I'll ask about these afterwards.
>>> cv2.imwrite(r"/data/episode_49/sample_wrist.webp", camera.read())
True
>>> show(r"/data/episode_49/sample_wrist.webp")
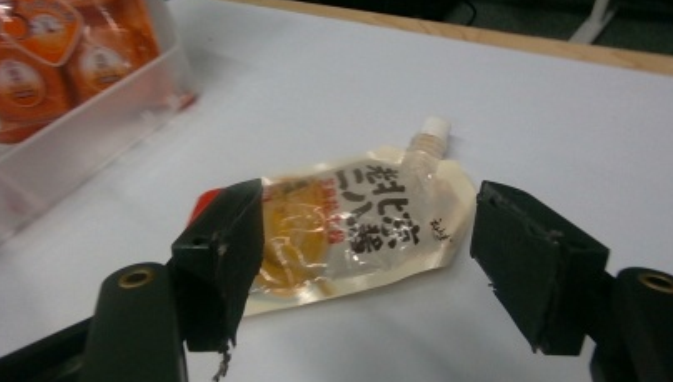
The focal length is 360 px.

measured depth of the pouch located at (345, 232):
0.183 meters.
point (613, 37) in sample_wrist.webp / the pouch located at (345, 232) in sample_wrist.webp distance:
1.575 meters.
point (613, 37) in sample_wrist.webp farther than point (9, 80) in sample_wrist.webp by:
0.996 meters.
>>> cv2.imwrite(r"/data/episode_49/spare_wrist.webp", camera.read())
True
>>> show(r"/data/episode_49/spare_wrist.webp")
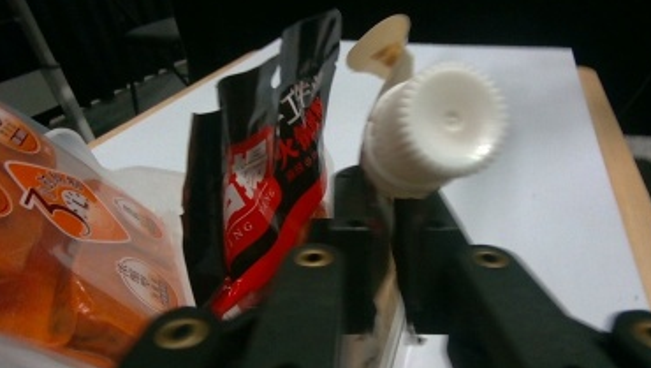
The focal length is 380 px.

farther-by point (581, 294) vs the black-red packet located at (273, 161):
0.096 meters.
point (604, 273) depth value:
0.230 meters.
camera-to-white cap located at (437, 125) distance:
0.072 meters.
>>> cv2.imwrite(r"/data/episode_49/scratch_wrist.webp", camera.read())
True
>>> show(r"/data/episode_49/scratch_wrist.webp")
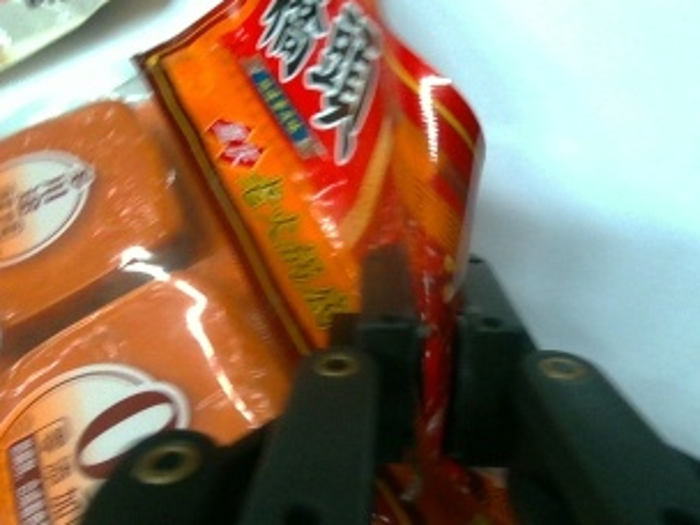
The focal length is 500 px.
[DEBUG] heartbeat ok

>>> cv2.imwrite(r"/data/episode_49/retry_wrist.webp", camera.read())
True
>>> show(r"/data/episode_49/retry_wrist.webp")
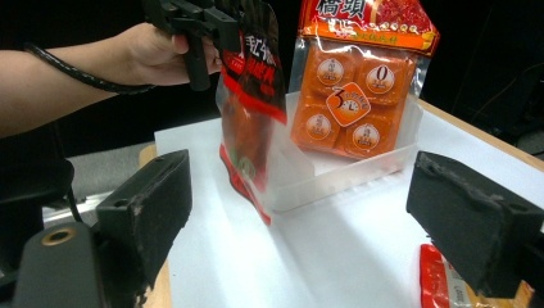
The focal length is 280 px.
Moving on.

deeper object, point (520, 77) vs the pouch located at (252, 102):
Point (520, 77).
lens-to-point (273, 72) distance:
0.180 meters.
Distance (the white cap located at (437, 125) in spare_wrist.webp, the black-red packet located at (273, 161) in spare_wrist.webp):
0.064 meters.
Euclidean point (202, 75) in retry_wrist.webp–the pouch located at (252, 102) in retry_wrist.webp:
0.143 meters.
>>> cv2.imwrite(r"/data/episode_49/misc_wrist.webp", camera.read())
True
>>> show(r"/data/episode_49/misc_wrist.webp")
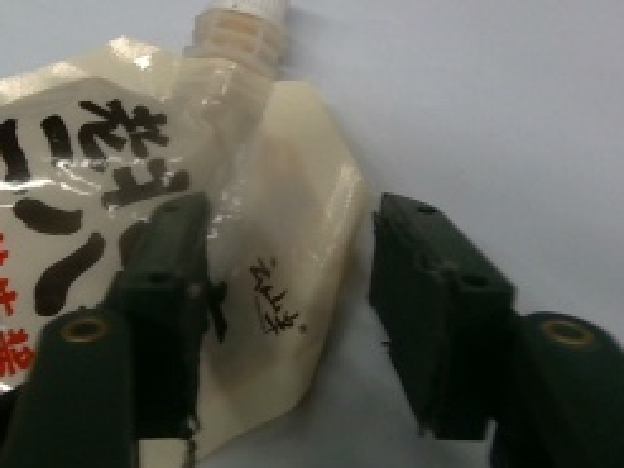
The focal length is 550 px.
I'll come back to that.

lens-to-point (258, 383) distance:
0.094 meters.
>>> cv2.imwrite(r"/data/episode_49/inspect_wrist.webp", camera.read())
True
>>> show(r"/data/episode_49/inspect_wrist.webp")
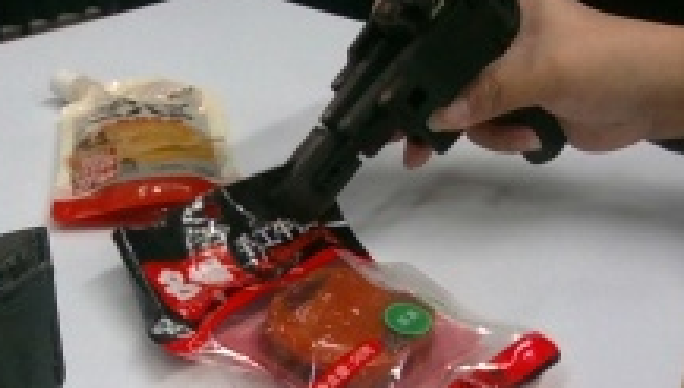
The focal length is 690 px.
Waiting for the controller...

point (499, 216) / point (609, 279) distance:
0.067 meters.
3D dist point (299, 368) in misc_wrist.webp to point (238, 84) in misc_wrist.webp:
0.062 meters.
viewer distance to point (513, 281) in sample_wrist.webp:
0.082 meters.
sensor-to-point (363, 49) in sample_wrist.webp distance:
0.328 meters.
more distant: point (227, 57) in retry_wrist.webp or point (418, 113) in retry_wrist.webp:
Point (418, 113) in retry_wrist.webp.
